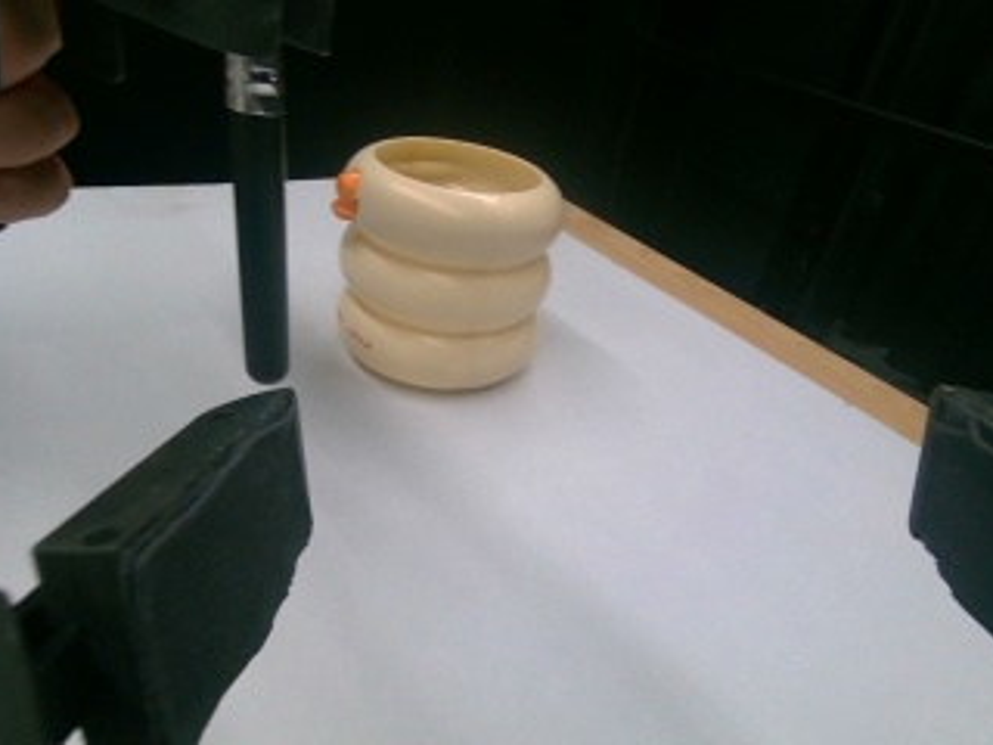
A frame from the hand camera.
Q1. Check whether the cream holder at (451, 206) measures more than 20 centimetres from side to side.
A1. no

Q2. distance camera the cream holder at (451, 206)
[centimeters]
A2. about 27.6 centimetres

